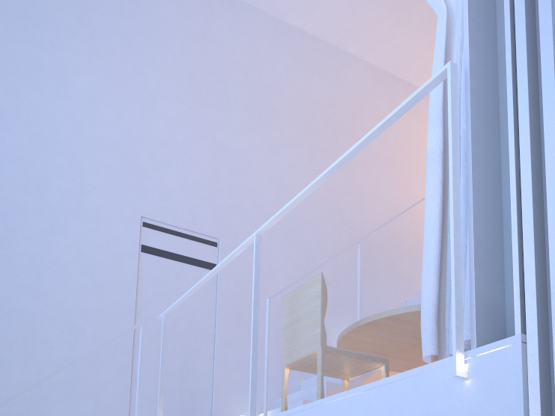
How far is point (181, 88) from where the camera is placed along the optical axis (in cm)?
320

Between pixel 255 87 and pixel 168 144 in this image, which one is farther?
pixel 255 87

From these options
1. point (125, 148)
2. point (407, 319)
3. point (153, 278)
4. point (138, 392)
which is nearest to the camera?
point (407, 319)

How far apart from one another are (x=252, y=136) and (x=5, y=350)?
1615 mm

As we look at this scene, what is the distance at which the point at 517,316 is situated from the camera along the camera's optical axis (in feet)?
3.01

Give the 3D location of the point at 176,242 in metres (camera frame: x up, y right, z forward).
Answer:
(-0.14, -0.44, 2.84)

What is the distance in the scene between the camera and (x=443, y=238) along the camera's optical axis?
1327 mm

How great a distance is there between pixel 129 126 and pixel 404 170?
5.23 feet

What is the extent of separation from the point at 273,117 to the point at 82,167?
107 centimetres

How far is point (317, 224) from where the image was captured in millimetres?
3311

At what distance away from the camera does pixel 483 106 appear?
119 centimetres

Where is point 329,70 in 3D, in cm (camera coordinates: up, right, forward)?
(66, 27, 379)

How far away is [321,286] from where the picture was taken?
1673 millimetres

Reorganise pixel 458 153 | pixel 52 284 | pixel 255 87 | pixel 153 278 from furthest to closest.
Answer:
pixel 255 87 > pixel 153 278 > pixel 52 284 > pixel 458 153

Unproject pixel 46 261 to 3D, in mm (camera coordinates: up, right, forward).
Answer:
(-191, -904, 2482)

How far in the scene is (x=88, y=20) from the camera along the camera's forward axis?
3.08m

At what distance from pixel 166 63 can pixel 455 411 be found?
2.57 metres

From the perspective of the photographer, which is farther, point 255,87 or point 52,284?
point 255,87

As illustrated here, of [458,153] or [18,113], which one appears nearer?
[458,153]

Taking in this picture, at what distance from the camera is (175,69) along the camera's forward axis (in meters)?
3.23

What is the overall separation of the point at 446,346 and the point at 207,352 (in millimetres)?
1649

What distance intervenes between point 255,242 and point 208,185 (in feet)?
4.64

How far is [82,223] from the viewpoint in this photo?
2.64 metres
